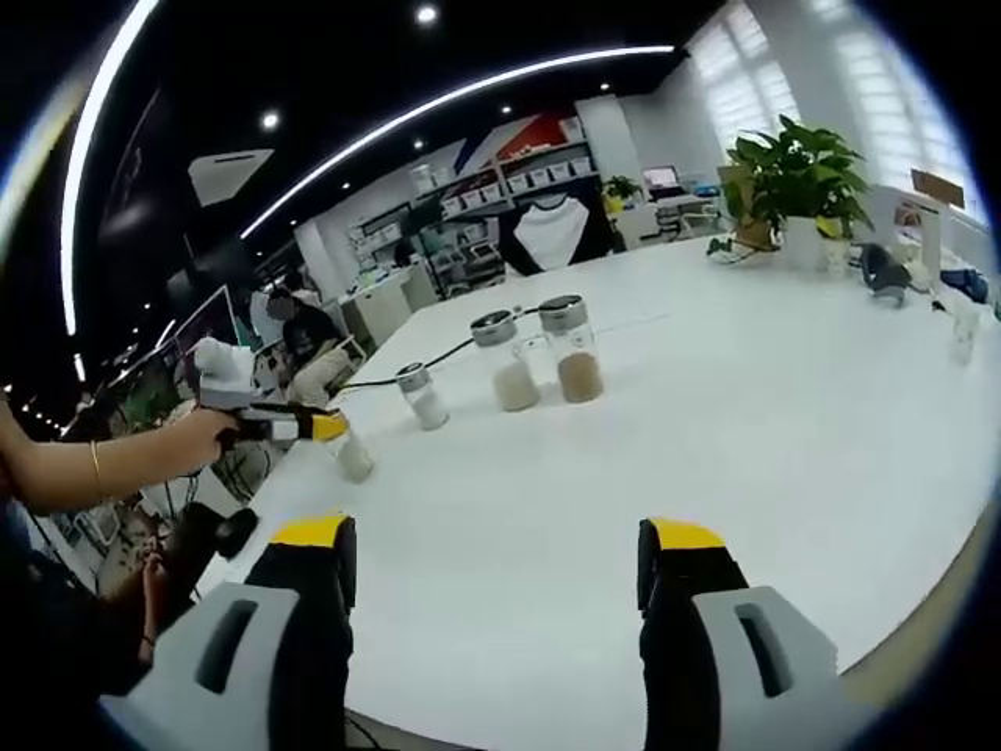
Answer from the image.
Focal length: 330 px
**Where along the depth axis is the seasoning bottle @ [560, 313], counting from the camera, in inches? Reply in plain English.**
It's 14.1 in away.

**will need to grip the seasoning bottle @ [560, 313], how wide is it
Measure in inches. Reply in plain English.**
1.9 in, roughly.

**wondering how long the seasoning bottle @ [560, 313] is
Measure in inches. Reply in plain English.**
My estimate is 5.1 in.

